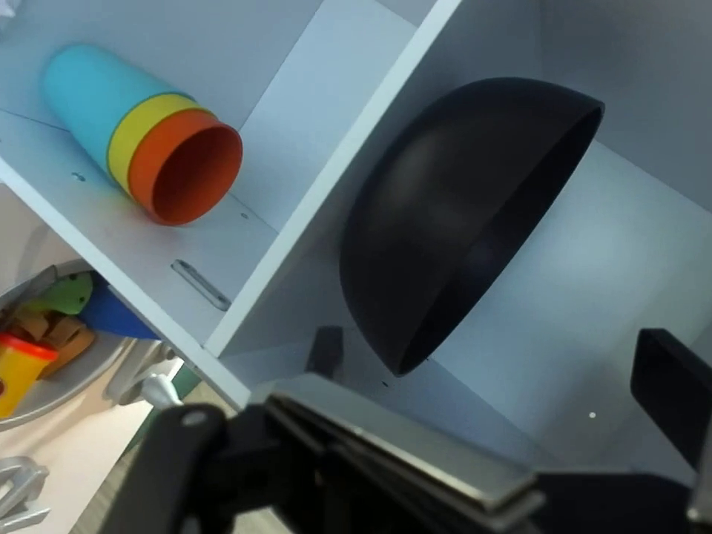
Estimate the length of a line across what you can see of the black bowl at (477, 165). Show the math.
Real span: about 13.8 cm
Edge pixels: (358, 324), (542, 82)
Span in the image = sqrt((542 - 358)^2 + (324 - 82)^2) = 304 px
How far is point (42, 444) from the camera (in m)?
0.470
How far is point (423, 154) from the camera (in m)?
0.233
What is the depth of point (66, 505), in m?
0.567
